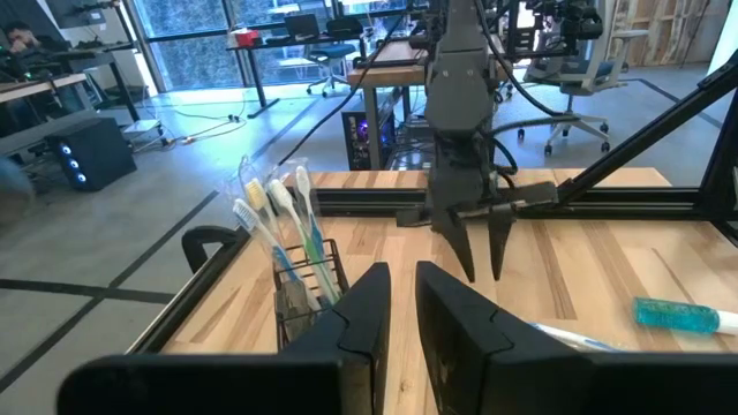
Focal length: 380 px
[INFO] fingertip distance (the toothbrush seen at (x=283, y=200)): 30.2 cm
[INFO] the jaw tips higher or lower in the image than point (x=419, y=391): higher
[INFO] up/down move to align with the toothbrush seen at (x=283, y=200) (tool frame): 6.7 cm down
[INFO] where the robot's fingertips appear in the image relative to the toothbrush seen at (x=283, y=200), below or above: below
